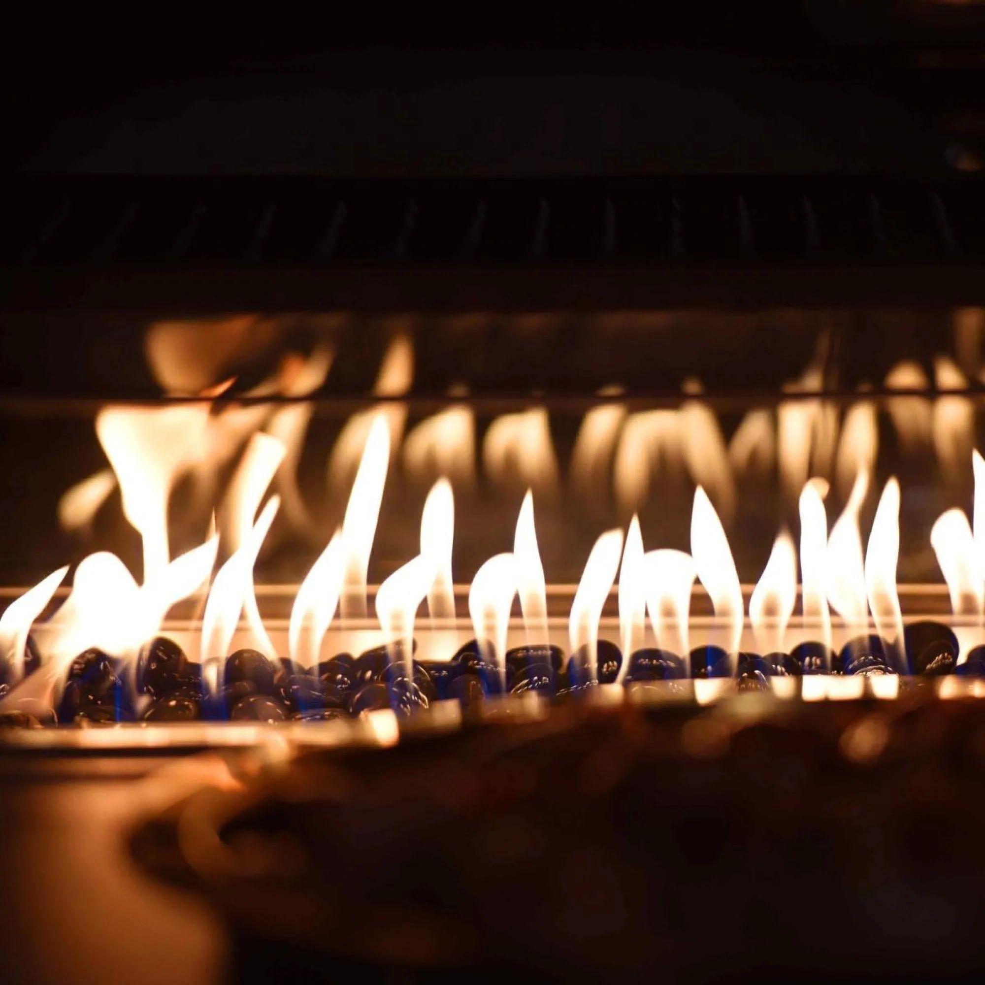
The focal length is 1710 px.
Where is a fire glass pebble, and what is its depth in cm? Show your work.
Location: (868, 656)
Edges: (839, 655), (895, 657)
Apparent size = sqrt((895 - 839)^2 + (657 - 655)^2) = 56 px
Physical size ≈ 1.7 cm
Depth = focal length * physical size / apparent size = 1710 * 1.7 / 56 = 51.9 cm
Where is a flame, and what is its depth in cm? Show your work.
Location: (363, 516)
Edges: (347, 616), (381, 413)
Apparent size = sqrt((381 - 347)^2 + (616 - 413)^2) = 206 px
Physical size ≈ 7.0 cm
Depth = focal length * physical size / apparent size = 1710 * 7.0 / 206 = 58.1 cm
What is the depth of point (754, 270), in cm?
51.3
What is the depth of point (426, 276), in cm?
51.4
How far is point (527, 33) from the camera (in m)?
0.578
